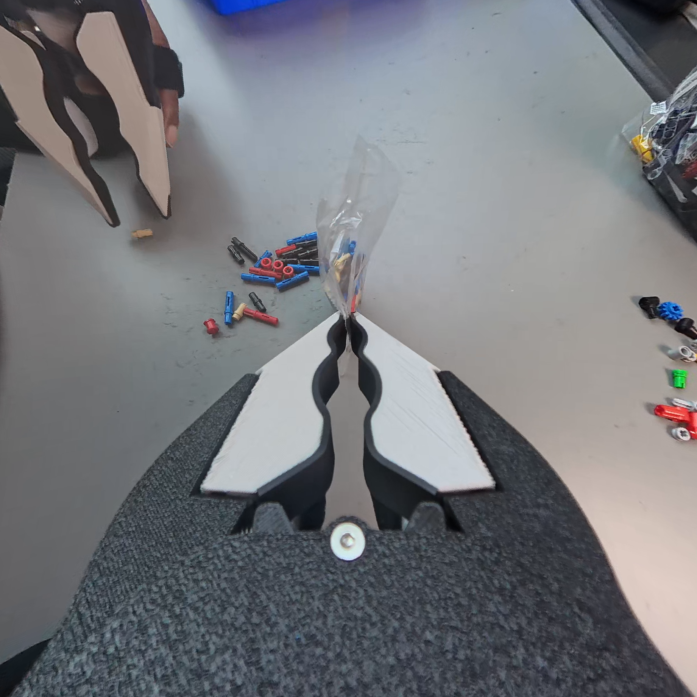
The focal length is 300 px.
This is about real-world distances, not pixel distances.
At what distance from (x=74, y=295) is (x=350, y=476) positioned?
222 mm

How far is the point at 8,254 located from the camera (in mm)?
221

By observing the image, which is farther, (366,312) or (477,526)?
(366,312)

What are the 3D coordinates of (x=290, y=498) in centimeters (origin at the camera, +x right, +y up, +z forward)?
(-1.3, -3.3, 6.8)

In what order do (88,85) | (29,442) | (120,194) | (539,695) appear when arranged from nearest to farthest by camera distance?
(539,695), (29,442), (88,85), (120,194)

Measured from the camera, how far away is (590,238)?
23.5cm

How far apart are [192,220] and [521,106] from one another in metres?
0.32

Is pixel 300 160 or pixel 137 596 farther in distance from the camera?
pixel 300 160

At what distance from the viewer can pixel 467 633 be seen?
42 millimetres

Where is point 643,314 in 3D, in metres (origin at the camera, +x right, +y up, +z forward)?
(0.208, 0.024, 0.213)

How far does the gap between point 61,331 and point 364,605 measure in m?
0.25

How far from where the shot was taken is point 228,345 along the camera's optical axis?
0.20 meters

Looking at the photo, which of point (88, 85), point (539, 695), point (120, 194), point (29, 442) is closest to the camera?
point (539, 695)

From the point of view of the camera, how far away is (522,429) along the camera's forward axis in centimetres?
18.6

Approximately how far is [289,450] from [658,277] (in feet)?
0.98

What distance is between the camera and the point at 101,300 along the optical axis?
211 millimetres

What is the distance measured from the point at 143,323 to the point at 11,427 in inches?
3.57

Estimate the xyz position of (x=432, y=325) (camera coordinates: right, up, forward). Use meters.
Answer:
(0.058, 0.016, 0.209)

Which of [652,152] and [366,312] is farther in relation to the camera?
[652,152]

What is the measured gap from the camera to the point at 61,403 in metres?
0.19

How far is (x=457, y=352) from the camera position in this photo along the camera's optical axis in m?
0.20

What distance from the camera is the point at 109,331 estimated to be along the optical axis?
20.3 cm

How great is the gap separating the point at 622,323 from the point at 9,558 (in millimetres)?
390
